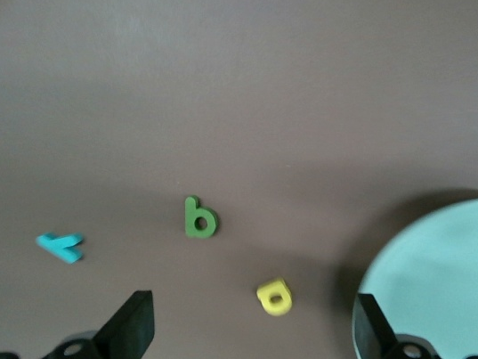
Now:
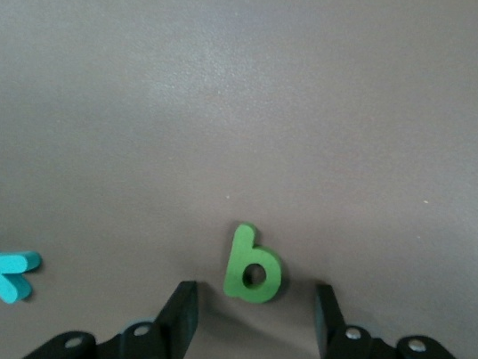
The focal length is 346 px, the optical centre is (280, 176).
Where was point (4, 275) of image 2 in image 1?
[65, 248]
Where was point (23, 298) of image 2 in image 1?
[79, 259]
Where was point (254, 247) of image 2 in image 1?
[197, 208]
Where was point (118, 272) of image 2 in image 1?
[127, 235]
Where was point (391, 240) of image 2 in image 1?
[272, 190]
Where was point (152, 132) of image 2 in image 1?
[126, 153]
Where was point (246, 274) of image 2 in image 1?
[196, 223]
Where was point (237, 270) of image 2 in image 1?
[190, 222]
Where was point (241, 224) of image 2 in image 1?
[188, 196]
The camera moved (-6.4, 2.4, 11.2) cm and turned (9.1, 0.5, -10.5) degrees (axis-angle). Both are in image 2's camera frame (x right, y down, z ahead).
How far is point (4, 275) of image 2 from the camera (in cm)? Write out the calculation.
Match in image 1: (65, 248)
Lens distortion: small
With the camera's turn undone = (65, 248) rotated by (-9.1, -0.5, 10.5) degrees = (37, 265)
Parallax in x = 37 − 4 = 33 px
Pixels from centre = 37 − 280 = -243 px
Depth = (focal length × move right − pixels from centre × move ahead) ÷ parallax = (346 × (-6.4) − (-243) × 11.2) ÷ 33 = (-2214.4 − (-2721.6)) ÷ 33 = 507.2 ÷ 33 = 15.4 cm
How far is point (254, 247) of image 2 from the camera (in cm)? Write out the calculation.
Match in image 1: (197, 208)
Lens distortion: small
With the camera's turn undone = (197, 208) rotated by (-9.1, -0.5, 10.5) degrees = (182, 248)
Parallax in x = 182 − 254 = -72 px
Pixels from centre = 182 − 280 = -98 px
Depth = (focal length × move right − pixels from centre × move ahead) ÷ parallax = (346 × (-6.4) − (-98) × 11.2) ÷ (-72) = (-2214.4 − (-1097.6)) ÷ (-72) = -1116.8 ÷ (-72) = 15.5 cm
